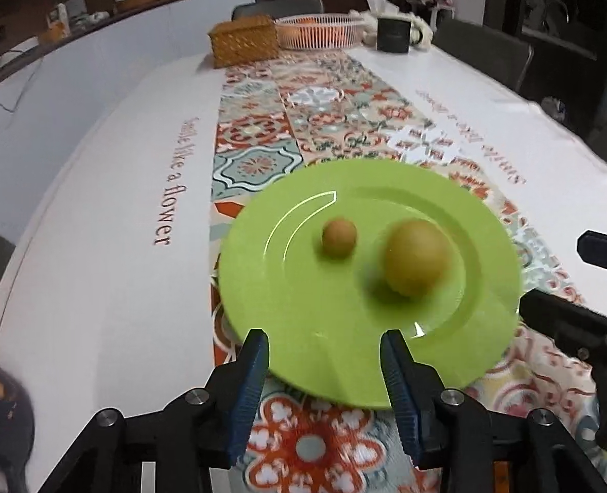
Operator: farther from camera: pixel (141, 40) or pixel (385, 310)? Reply in plain English.
Robot: Comparing pixel (141, 40) with pixel (385, 310), the object at greater depth is pixel (141, 40).
Operator: Which is at a greater distance from the camera, pixel (203, 87) or pixel (239, 364)? Reply in plain English.
Robot: Checking pixel (203, 87) against pixel (239, 364), the farther from the camera turns out to be pixel (203, 87).
Operator: I'd like to know the distance between pixel (144, 343) and pixel (385, 310). Measure in cm. Reply in plain English.
Robot: Pixel (144, 343) and pixel (385, 310) sit about 17.0 centimeters from each other.
Operator: Of pixel (144, 343) and pixel (367, 420), which one is farther from the camera? Reply in plain English.
Robot: From the camera's viewpoint, the farther of pixel (367, 420) and pixel (144, 343) is pixel (144, 343).
Operator: Could you work out the distance between pixel (362, 259) and pixel (367, 420) in cm? Reply in plain English.
Robot: distance from pixel (362, 259) to pixel (367, 420) is roughly 11.4 centimeters
Operator: I want to know how far pixel (203, 87) is from pixel (239, 364). Measure in cm. Reply in plain English.
Robot: Measured in 3D, the distance from pixel (203, 87) to pixel (239, 364) is 61.7 centimeters.
Operator: Pixel (362, 259) is how far from the camera in cm? Reply in plain English.
Robot: By my estimate, pixel (362, 259) is 22.8 centimeters from the camera.
